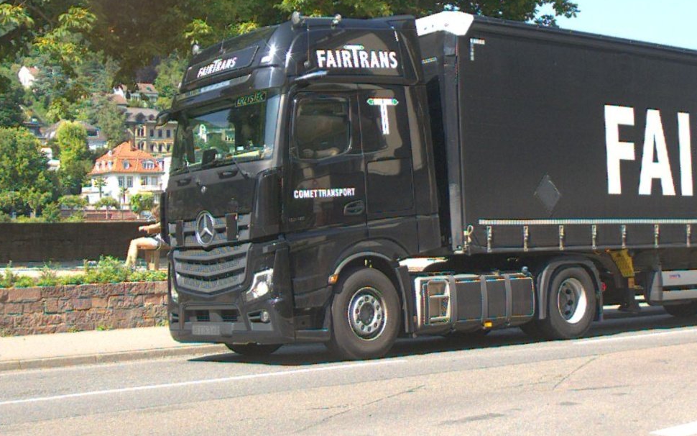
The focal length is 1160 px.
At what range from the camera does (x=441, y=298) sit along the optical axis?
1421cm

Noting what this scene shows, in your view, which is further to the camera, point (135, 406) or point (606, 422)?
point (135, 406)

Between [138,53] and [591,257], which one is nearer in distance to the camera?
[591,257]

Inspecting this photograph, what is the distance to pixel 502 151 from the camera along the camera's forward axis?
1513cm

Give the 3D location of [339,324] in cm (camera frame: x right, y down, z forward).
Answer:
(-11, 116, 1326)

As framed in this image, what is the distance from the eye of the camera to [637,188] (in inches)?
657

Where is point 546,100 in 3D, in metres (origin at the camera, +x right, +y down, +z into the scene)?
(2.67, -1.51, 15.67)

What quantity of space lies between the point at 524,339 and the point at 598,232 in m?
1.79

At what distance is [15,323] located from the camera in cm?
1693

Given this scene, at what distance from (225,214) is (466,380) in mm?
3940

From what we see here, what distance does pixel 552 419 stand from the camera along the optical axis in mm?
9023

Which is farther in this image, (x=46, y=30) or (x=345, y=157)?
(x=46, y=30)

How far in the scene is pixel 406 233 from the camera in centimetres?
1389

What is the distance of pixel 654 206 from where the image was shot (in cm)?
1728

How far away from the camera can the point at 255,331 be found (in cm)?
1336

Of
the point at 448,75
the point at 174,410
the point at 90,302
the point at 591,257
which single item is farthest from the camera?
the point at 90,302

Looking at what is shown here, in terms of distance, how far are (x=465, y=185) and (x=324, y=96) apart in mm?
2377

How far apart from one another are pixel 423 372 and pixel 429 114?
144 inches

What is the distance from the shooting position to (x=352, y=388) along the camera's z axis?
35.1ft

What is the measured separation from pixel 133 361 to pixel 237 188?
9.11 feet

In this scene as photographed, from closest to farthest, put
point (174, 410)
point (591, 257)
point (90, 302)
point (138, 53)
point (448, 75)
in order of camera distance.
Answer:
point (174, 410) < point (448, 75) < point (591, 257) < point (90, 302) < point (138, 53)

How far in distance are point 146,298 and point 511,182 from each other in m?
6.52

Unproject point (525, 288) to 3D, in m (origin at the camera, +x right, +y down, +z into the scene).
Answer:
(2.30, 0.86, 15.11)
